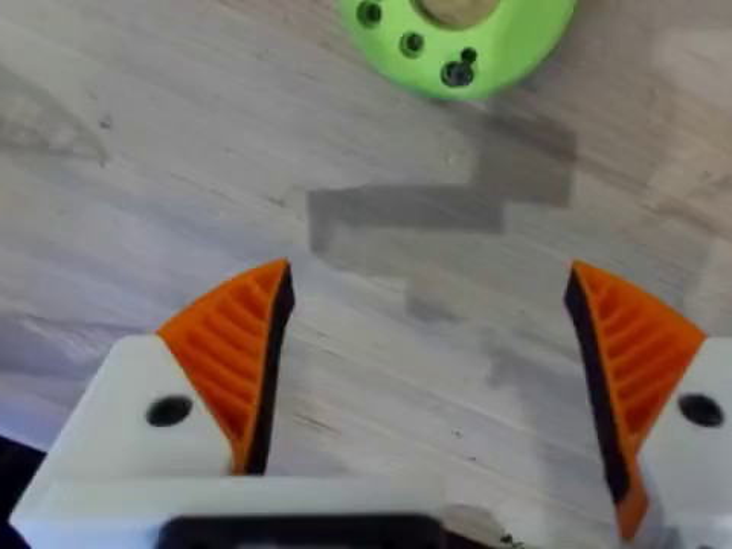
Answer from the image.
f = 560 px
range to pixel (200, 130) (centimetres): 26.3
distance from camera to pixel (8, 191) (centimetres): 29.5
camera range to pixel (532, 89) (centimetres): 22.9
viewer distance to pixel (534, 317) (centimetres): 27.4
